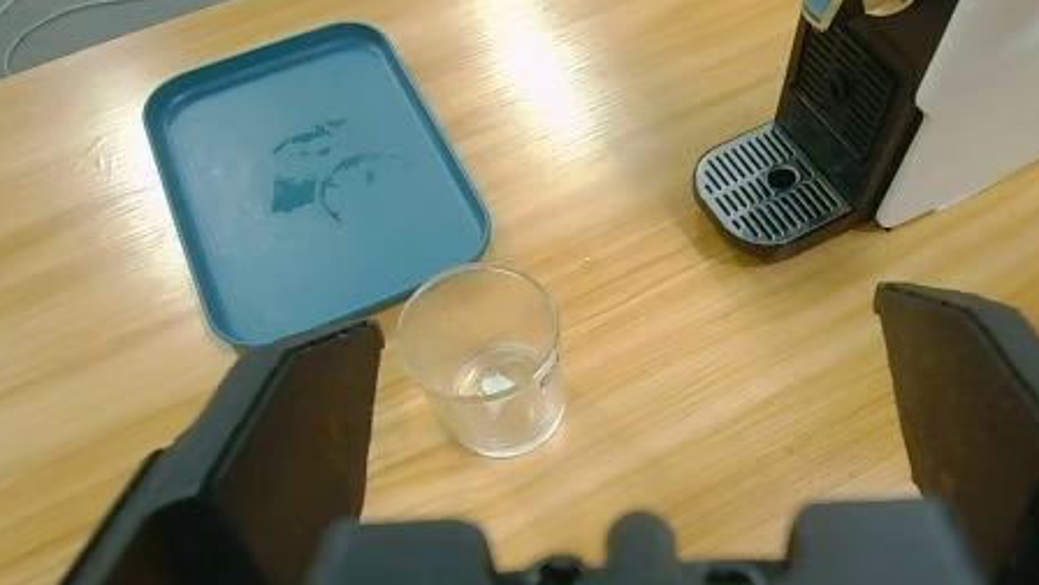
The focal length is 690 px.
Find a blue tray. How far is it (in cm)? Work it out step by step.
Location: (307, 179)
Edges: (176, 227), (441, 136)
Size in the image = √((441 − 176)² + (227 − 136)²) = 280 px
Real size ≈ 17.3 cm
Distance = focal length × real size ÷ size in the image = 690 × 17.3 ÷ 280 = 42.6 cm
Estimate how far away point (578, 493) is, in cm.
36.1
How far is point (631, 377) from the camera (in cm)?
39.0
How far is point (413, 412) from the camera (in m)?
0.380
